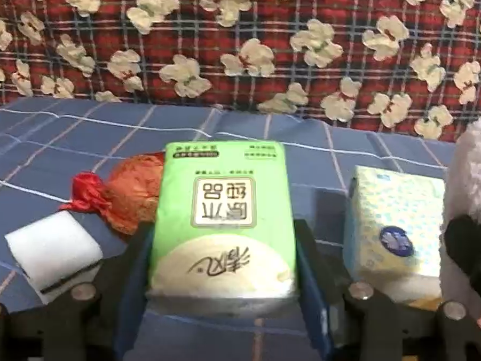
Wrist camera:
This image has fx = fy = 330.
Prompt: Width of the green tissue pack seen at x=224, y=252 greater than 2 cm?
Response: Yes

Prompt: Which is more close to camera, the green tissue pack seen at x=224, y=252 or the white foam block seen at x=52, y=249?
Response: The green tissue pack

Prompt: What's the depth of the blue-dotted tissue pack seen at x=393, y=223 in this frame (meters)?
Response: 0.196 m

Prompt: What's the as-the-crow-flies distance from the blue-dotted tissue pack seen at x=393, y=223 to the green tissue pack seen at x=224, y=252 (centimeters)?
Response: 15.0 cm

